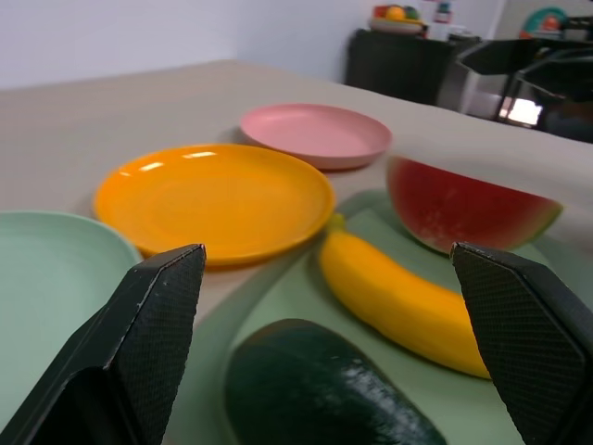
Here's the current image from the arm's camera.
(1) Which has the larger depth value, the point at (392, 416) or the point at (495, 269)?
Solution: The point at (392, 416)
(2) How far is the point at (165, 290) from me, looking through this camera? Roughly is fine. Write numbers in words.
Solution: Seventy-three millimetres
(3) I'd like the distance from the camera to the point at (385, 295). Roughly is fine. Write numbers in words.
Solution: One hundred ninety millimetres
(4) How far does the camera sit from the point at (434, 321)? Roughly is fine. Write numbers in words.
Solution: One hundred seventy-seven millimetres
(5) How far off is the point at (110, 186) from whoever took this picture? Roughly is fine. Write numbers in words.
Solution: Two hundred ninety-six millimetres
